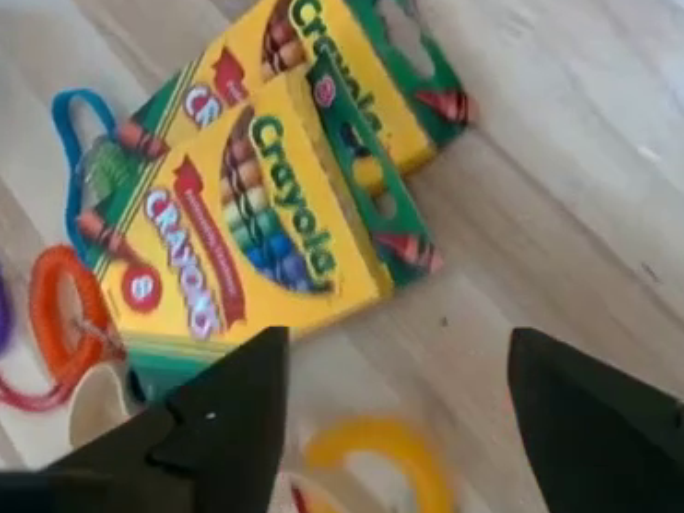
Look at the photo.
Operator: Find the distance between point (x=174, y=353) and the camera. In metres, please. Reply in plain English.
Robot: The camera is separated from point (x=174, y=353) by 0.200 m.
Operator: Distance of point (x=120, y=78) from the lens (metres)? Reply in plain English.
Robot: Point (x=120, y=78) is at a depth of 0.234 m.
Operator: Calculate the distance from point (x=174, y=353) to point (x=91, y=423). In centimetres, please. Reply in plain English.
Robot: Straight-line distance, point (x=174, y=353) to point (x=91, y=423): 8.1 cm.
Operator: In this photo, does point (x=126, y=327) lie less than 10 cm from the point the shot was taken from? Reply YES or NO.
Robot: NO
